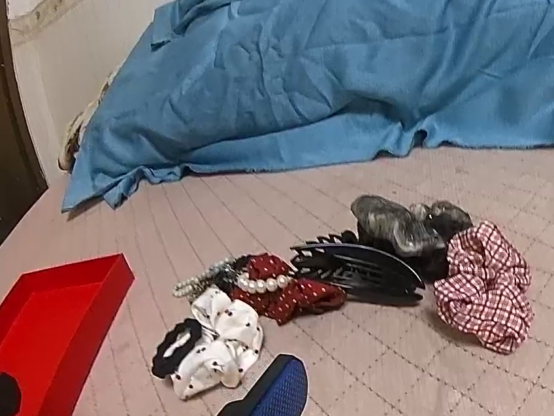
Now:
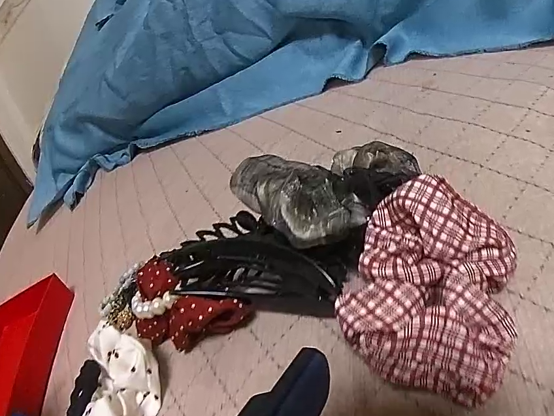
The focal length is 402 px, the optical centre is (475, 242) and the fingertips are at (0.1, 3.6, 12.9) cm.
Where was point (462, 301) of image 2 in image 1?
[507, 290]
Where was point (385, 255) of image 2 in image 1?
[467, 260]
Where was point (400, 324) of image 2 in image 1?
[475, 297]
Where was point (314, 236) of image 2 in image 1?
[413, 250]
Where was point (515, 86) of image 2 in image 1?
[525, 177]
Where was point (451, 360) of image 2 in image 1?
[502, 318]
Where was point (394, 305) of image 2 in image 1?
[470, 287]
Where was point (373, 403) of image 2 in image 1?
[444, 352]
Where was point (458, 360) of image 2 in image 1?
[507, 317]
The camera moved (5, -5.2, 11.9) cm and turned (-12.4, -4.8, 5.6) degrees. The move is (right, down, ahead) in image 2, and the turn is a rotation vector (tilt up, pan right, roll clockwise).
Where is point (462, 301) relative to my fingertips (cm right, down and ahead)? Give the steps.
Same point in image 1: (507, 290)
Lens distortion: small
With the camera's turn undone = (507, 290) rotated by (12.4, 4.8, -5.6) degrees = (542, 198)
Disparity in y = 198 - 301 = -103 px
Pixels from centre = 198 - 242 = -44 px
Depth = (focal length * move down - pixels from centre * move ahead) / disparity = (402 * (-5.2) - (-44) * 11.9) / (-103) = (-2090.4 - (-523.6)) / (-103) = -1566.8 / (-103) = 15.2 cm
Right of the camera = (x - centre x) * depth / focal length = (462 - 475) * 15.2 / 402 = -0.5 cm
Down from the camera = (y - centre y) * depth / focal length = (301 - 242) * 15.2 / 402 = 2.2 cm
From the fingertips = (right, down, depth) - fingertips = (-0.5, 2.2, 15.2) - (0.1, 3.6, 12.9) = (-0.6, -1.4, 2.3) cm
Between the fingers? no
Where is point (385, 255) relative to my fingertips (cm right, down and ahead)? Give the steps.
Same point in image 1: (467, 260)
Lens distortion: small
With the camera's turn undone = (467, 260) rotated by (12.4, 4.8, -5.6) degrees = (498, 171)
Disparity in x = 498 - 385 = 113 px
Pixels from centre = 498 - 475 = 23 px
Depth = (focal length * move right - pixels from centre * move ahead) / disparity = (402 * 5 - 23 * 11.9) / 113 = (2010 - 273.7) / 113 = 1736.3 / 113 = 15.4 cm
Right of the camera = (x - centre x) * depth / focal length = (385 - 475) * 15.4 / 402 = -3.4 cm
Down from the camera = (y - centre y) * depth / focal length = (255 - 242) * 15.4 / 402 = 0.5 cm
From the fingertips = (right, down, depth) - fingertips = (-3.4, 0.5, 15.4) - (0.1, 3.6, 12.9) = (-3.5, -3.1, 2.5) cm
Between the fingers? no
